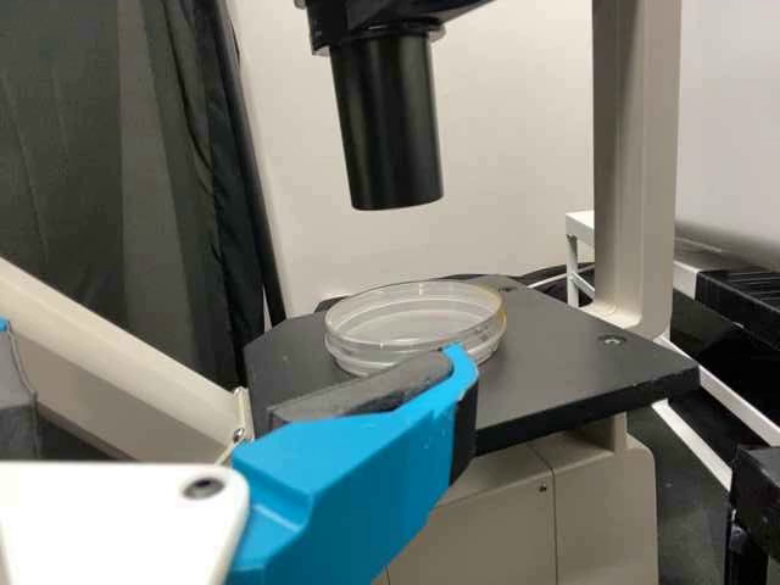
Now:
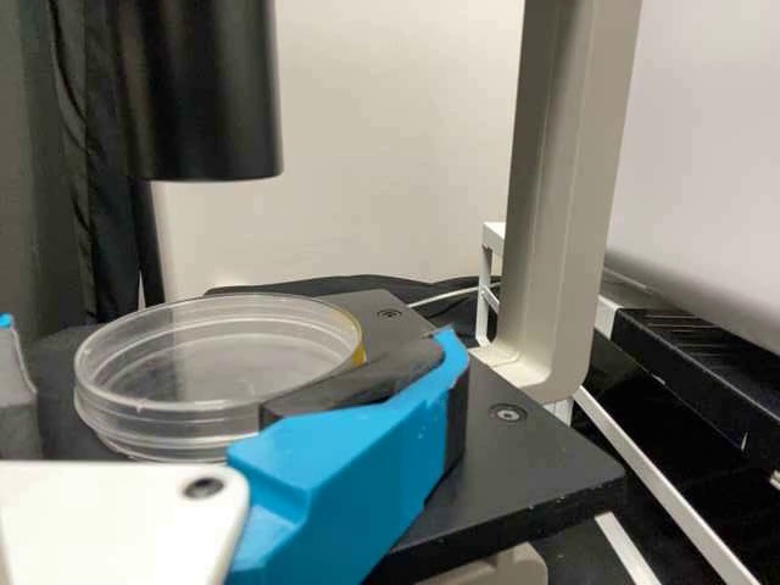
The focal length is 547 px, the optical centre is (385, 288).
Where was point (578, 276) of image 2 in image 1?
[654, 241]
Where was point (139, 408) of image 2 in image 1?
[378, 345]
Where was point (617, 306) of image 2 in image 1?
[697, 270]
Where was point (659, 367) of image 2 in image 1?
[735, 314]
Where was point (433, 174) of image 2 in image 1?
[511, 176]
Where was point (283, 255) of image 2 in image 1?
[381, 266]
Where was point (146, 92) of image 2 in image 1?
[369, 157]
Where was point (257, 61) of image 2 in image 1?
[429, 128]
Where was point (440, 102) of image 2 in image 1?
[512, 109]
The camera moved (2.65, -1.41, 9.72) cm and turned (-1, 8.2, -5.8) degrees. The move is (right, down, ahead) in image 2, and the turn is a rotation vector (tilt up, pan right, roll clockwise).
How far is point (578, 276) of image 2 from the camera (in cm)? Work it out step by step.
Match in image 1: (654, 241)
Lens distortion: small
Corrected for the turn = (654, 241) rotated by (1, -8.2, 5.8) degrees = (567, 256)
Disparity in y = 256 − 276 = -20 px
Pixels from centre = 256 − 288 = -32 px
Depth = (focal length × move down − pixels from centre × move ahead) ÷ disparity = (547 × (-1.41) − (-32) × 9.72) ÷ (-20) = (-771.27 − (-311.04)) ÷ (-20) = -460.23 ÷ (-20) = 23.0 cm
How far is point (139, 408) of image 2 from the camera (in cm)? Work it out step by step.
Match in image 1: (378, 345)
Lens distortion: small
Corrected for the turn = (378, 345) rotated by (1, -8.2, 5.8) degrees = (294, 331)
Disparity in x = 294 − 139 = 155 px
Pixels from centre = 294 − 385 = -91 px
Depth = (focal length × move right − pixels from centre × move ahead) ÷ disparity = (547 × 2.65 − (-91) × 9.72) ÷ 155 = (1449.55 − (-884.52)) ÷ 155 = 2334.07 ÷ 155 = 15.1 cm
